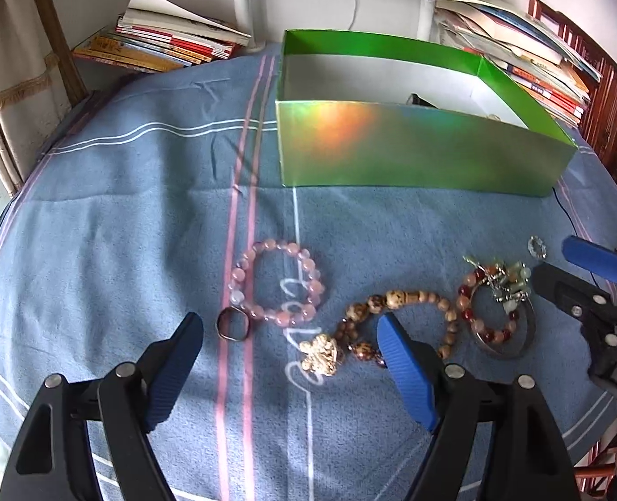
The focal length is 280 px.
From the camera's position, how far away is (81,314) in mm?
142

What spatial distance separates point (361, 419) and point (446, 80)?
393mm

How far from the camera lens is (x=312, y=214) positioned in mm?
190

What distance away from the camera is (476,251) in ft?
0.572

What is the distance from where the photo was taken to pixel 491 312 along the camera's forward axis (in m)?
0.150

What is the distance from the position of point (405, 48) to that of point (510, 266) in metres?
0.277

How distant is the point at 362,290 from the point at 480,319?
0.082 meters

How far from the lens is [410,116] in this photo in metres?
0.146

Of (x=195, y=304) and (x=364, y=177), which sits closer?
(x=195, y=304)

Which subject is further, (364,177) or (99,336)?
(364,177)

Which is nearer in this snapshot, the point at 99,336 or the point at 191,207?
the point at 99,336

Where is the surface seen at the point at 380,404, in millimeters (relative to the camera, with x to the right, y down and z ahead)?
(39, 80, 124)

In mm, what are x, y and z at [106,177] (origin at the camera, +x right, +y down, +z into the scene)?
(-204, -74, 217)

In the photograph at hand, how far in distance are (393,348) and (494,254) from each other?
13.6 cm

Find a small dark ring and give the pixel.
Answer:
(233, 323)

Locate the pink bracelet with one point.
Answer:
(278, 283)

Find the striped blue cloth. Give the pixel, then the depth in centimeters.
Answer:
(133, 210), 19.3 centimeters

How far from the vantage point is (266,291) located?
15.9cm

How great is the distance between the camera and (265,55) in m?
0.347

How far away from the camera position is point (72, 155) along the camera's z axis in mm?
247

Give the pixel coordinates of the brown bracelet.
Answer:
(396, 306)
